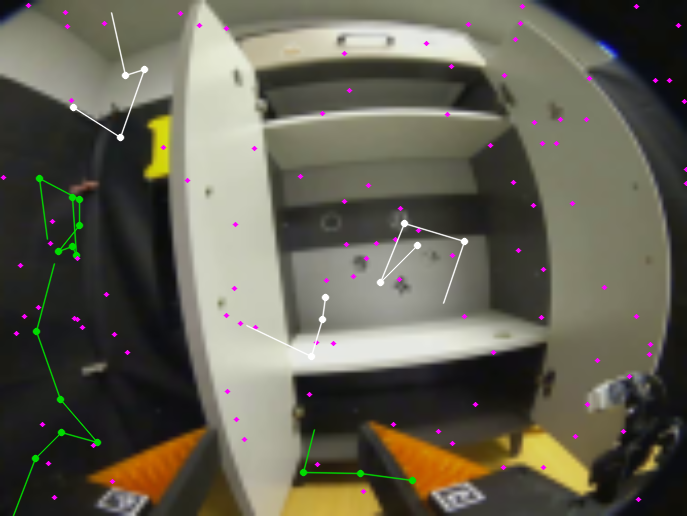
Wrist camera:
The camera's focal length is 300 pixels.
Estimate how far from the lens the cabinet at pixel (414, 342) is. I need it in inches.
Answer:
That's 19.0 inches.
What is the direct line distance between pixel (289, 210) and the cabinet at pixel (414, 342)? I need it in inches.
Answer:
About 17.7 inches.
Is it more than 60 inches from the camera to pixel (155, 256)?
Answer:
No
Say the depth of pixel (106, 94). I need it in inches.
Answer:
Close to 32.5 inches.
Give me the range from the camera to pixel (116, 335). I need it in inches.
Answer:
About 29.1 inches from the camera.
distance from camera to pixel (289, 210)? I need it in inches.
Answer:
27.7 inches or so.
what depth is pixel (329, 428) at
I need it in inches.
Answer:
The depth is 18.7 inches.
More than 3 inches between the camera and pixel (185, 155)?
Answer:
Yes
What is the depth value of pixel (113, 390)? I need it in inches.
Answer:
Around 26.5 inches.
